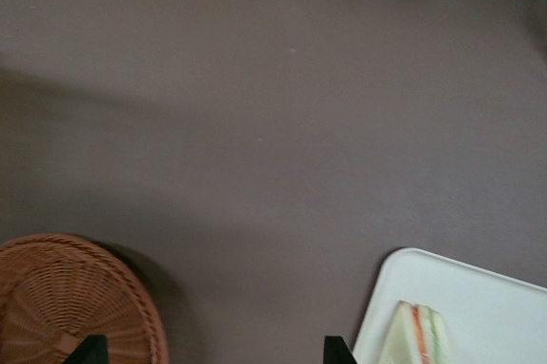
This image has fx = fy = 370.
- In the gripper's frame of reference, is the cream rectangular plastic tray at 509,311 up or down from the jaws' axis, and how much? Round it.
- 9 cm down.
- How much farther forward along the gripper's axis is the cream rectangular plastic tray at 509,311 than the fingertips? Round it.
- ~23 cm.
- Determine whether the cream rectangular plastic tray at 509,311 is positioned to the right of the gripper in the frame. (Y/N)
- Y.
